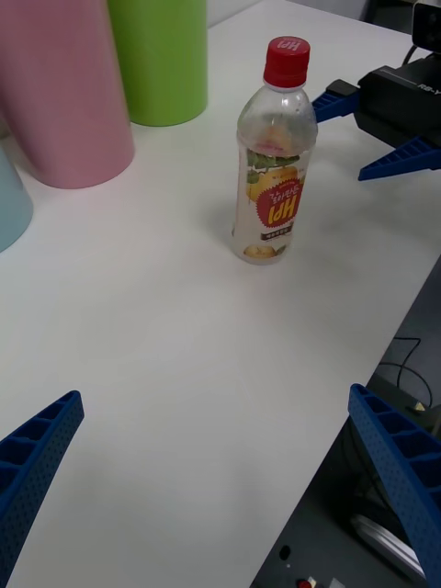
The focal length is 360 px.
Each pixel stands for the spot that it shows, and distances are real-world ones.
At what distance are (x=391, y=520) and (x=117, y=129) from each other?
0.84 meters

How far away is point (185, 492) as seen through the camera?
10.63 inches

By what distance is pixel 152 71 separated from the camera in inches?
18.99

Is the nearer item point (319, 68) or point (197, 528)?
point (197, 528)

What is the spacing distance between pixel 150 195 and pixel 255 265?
0.17m

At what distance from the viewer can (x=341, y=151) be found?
0.51 meters

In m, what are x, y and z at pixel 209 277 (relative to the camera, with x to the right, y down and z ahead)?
(-0.010, -0.020, 0.391)

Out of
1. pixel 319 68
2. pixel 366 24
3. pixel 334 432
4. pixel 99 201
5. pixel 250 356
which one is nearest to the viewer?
pixel 334 432

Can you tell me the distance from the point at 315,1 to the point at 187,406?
3.714ft

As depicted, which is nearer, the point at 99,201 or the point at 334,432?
the point at 334,432

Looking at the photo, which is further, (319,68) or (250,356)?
(319,68)

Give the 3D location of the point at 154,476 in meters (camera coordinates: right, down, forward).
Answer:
(-0.050, 0.140, 0.278)

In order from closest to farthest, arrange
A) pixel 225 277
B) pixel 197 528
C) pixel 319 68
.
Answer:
pixel 197 528 < pixel 225 277 < pixel 319 68

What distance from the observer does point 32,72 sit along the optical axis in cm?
34.4

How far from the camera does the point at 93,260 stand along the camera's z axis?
1.326 ft

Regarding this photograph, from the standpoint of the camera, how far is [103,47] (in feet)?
1.23

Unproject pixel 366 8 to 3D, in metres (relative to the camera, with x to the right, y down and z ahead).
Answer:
(0.499, -0.975, 1.214)

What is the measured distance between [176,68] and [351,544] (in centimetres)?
98.9

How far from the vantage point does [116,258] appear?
15.95 inches

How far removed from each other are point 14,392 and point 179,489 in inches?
6.74

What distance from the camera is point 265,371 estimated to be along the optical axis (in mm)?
324

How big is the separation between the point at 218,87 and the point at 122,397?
53.8 cm

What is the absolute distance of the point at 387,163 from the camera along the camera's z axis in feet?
1.12
